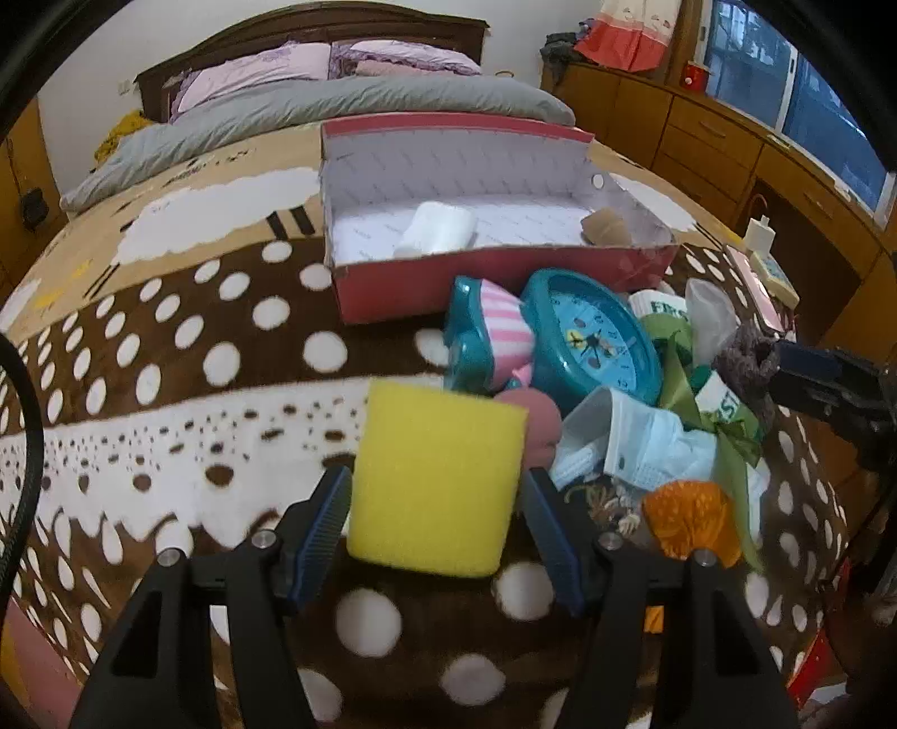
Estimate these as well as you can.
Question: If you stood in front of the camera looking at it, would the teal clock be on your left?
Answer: yes

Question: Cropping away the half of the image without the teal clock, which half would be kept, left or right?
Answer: right

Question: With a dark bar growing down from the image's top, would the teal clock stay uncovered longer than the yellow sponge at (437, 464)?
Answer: no

